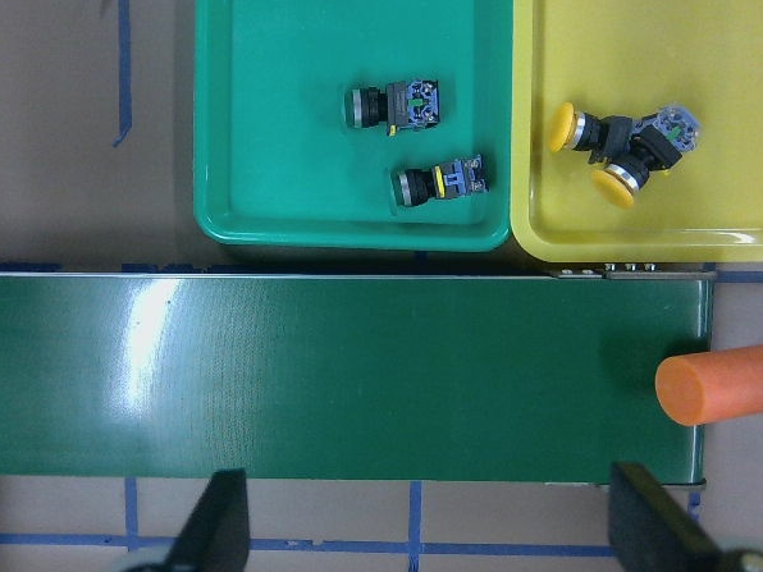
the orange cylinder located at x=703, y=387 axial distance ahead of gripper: 23.8 cm
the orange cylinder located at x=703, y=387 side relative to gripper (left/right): right
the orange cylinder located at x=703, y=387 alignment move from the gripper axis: 20.6 cm to the right; 5.1 cm down
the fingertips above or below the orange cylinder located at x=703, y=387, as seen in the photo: below
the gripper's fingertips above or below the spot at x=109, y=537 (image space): above
